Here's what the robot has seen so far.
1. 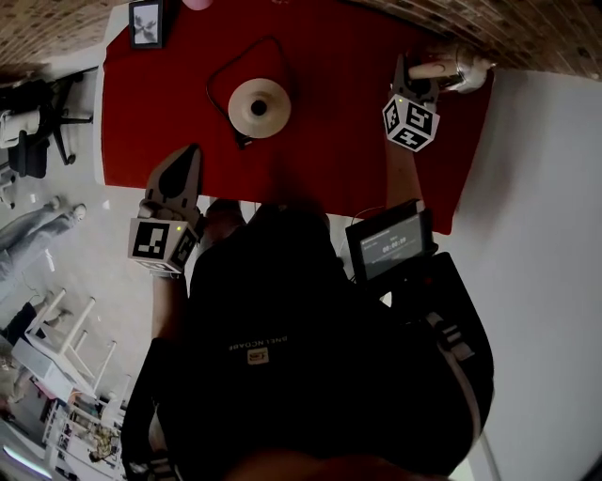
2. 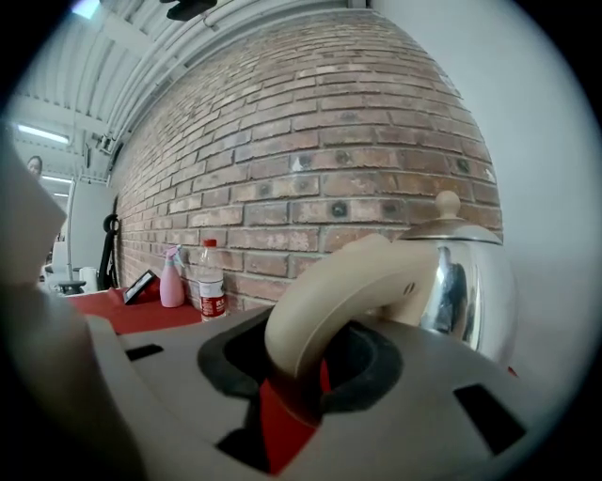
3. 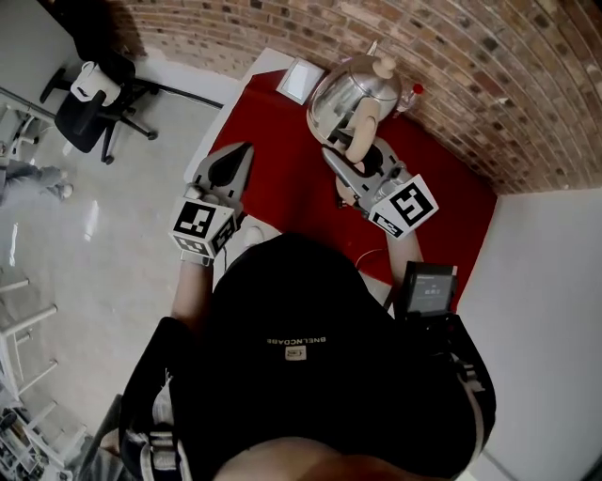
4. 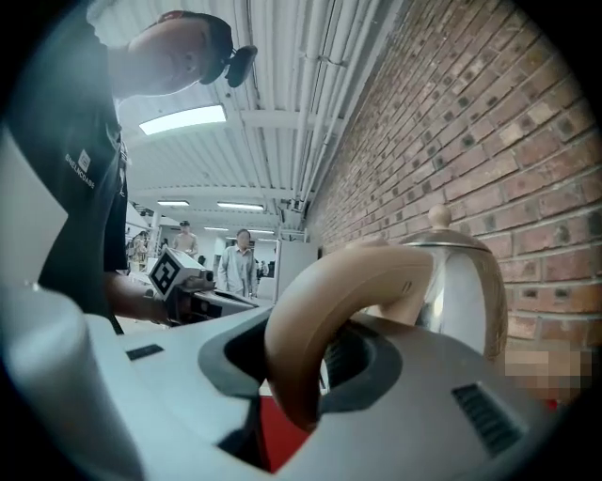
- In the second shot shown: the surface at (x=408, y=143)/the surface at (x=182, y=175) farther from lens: the surface at (x=182, y=175)
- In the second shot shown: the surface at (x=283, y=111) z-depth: 0.315 m
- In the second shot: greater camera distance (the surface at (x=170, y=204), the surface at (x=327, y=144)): the surface at (x=170, y=204)
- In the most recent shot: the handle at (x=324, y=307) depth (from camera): 0.062 m
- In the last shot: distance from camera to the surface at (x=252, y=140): 1.675 m
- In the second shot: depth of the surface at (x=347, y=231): 0.273 m
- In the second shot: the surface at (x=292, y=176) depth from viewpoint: 0.305 m
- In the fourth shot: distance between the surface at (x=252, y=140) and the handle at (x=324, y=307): 2.226 m
